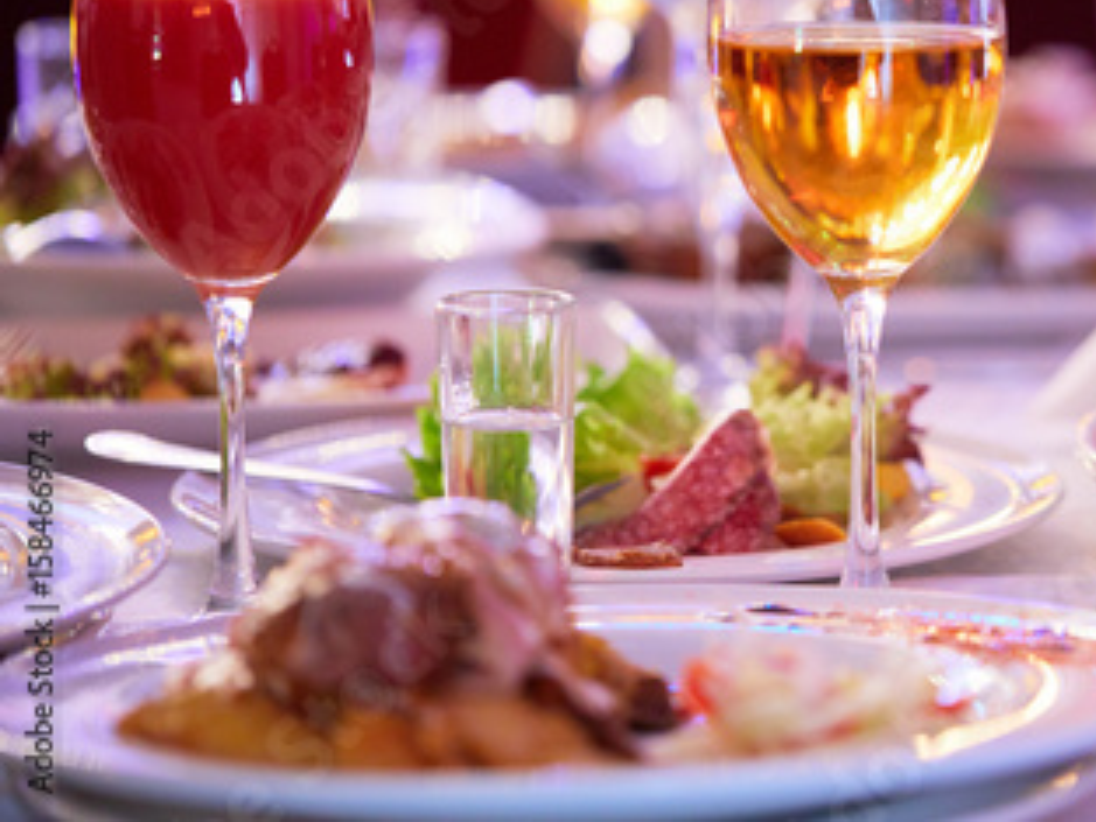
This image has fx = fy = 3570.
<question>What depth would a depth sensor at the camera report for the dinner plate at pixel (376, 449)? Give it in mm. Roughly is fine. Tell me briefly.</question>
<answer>Looking through the camera, the dinner plate at pixel (376, 449) is about 1104 millimetres away.</answer>
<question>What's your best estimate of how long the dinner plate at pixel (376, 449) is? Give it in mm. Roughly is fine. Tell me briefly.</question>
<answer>The length of the dinner plate at pixel (376, 449) is about 254 millimetres.</answer>
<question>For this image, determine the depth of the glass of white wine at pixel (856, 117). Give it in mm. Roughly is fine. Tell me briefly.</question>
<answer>The glass of white wine at pixel (856, 117) sits 911 millimetres from the camera.</answer>
